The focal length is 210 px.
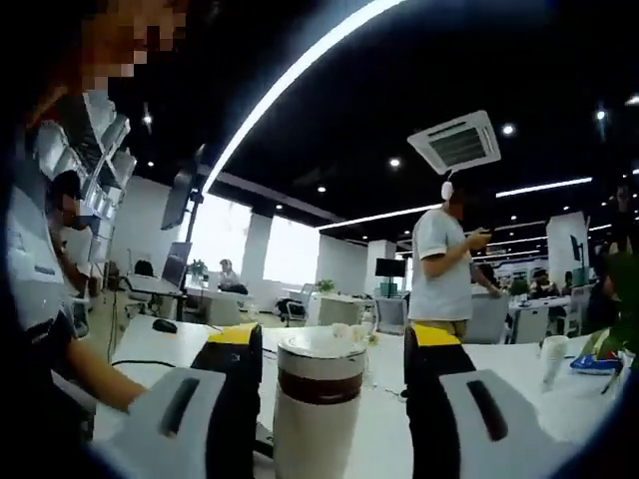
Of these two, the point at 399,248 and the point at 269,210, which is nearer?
the point at 269,210

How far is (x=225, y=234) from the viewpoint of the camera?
13.329ft

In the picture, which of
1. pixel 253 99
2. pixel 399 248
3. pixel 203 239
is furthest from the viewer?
pixel 399 248

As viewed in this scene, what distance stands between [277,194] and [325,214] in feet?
4.434

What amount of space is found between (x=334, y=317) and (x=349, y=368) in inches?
142.99

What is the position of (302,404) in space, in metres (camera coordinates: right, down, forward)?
(-0.017, 0.108, 0.099)

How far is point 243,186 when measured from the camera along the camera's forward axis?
3880 mm

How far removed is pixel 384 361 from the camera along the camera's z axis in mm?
623

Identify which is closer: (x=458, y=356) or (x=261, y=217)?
(x=458, y=356)

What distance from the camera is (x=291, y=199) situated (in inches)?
178.68

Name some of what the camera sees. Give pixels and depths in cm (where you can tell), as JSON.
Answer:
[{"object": "cup", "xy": [318, 429]}, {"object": "silvery lid", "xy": [319, 351], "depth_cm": 11.6}, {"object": "mouse", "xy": [165, 325], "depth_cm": 50.9}, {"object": "person", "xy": [444, 264], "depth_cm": 104.3}]

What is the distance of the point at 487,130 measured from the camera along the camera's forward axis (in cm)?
159.3

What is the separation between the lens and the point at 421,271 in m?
1.175

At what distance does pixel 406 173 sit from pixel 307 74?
2.257m

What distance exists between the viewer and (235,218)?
4.319 meters

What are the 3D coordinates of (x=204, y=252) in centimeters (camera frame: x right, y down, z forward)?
(-248.4, 39.3, 363.4)

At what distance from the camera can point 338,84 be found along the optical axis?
1874mm

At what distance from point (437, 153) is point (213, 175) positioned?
347.2cm
